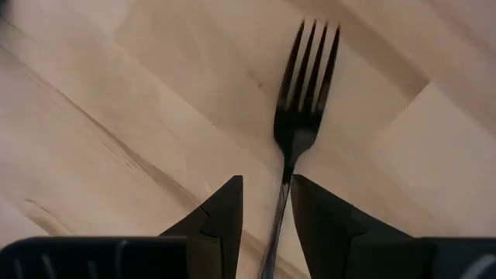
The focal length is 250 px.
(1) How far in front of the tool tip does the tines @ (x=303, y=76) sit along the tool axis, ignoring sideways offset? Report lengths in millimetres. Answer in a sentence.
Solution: Looking down the gripper's axis, the fingertips are behind the tines @ (x=303, y=76) by 42 mm.
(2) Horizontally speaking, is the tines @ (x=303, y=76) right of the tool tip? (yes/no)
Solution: Yes
